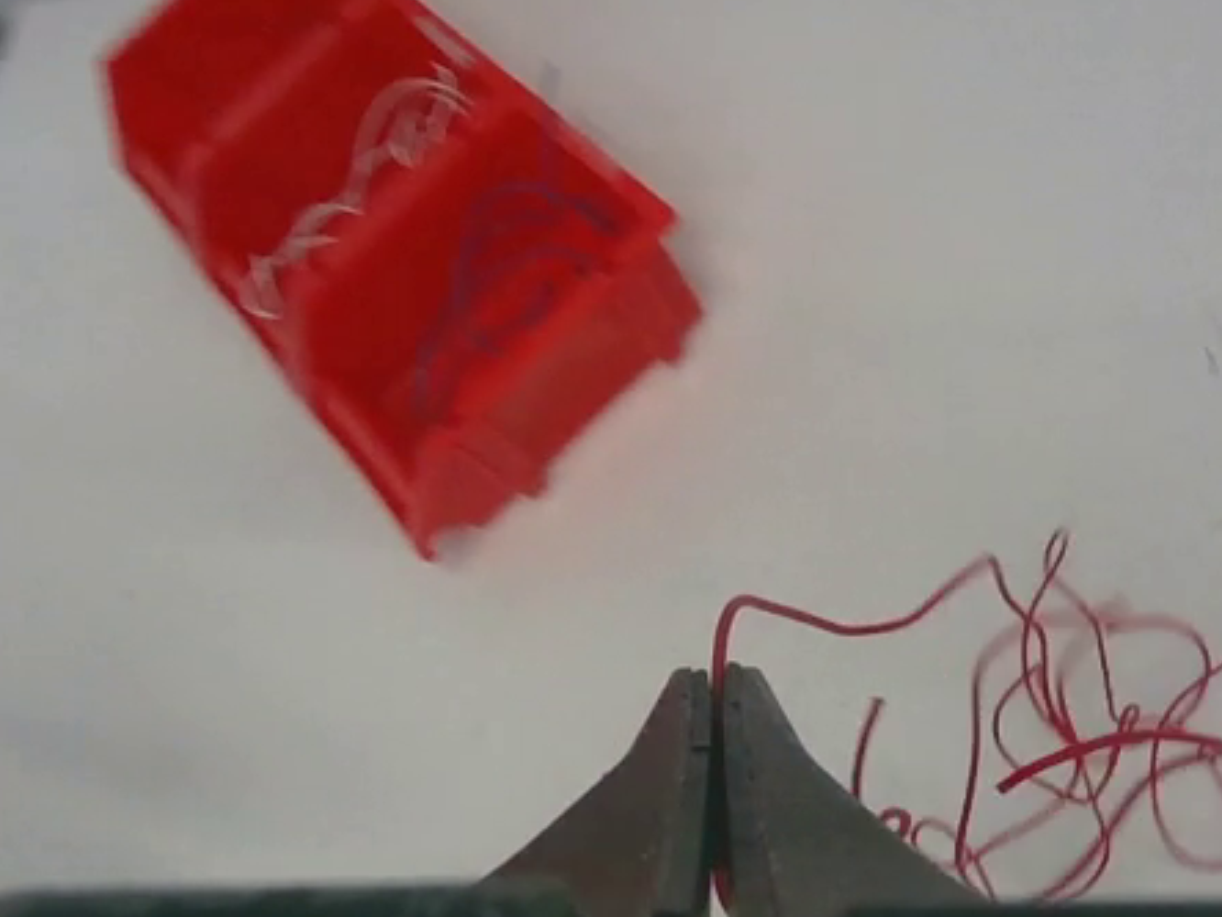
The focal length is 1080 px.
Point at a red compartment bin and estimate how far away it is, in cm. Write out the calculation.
Position in the image: (458, 276)
Edge pixels: (258, 337), (520, 85)
Apparent size = sqrt((520 - 258)**2 + (337 - 85)**2) = 364 px
Physical size ~ 17.5 cm
Distance from the camera = focal length * physical size / apparent size = 1080 * 17.5 / 364 = 51.9 cm
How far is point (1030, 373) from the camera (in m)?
0.444
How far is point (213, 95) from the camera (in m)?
0.618
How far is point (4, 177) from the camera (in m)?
0.703
